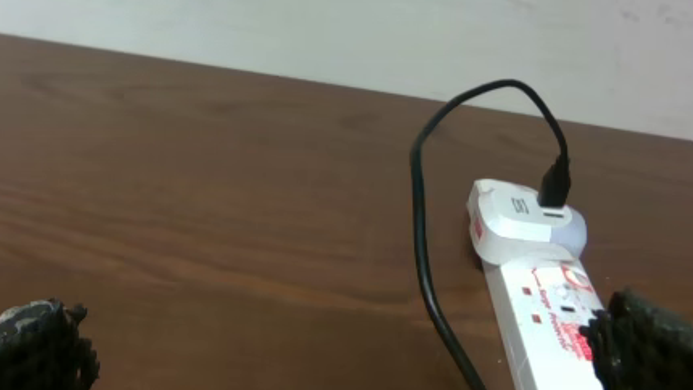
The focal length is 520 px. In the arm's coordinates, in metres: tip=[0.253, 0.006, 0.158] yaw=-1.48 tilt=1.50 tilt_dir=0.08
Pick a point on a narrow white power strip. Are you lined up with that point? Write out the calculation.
Narrow white power strip: pixel (548, 337)
Going straight down, the gripper lands: below the picture
Offset right in the picture ~ 0.142 m
Offset up in the picture ~ 0.145 m
Picture right, in the arm's axes = (cos(yaw), sin(yaw)) = (cos(-1.48), sin(-1.48)) = (0.091, -0.996)
Picture up, in the arm's axes = (-sin(yaw), cos(yaw)) = (0.996, 0.091)
Move = offset right * picture right + offset up * picture up = 0.142 * (0.091, -0.996) + 0.145 * (0.996, 0.091) = (0.157, -0.128) m
Goal = tip + move = (0.253, 0.006) + (0.157, -0.128) = (0.410, -0.122) m
Length of the move = sqrt(0.157**2 + (-0.128)**2) = 0.203 m
Lined up (within 0.02 m)? 0.203 >= 0.02, so no
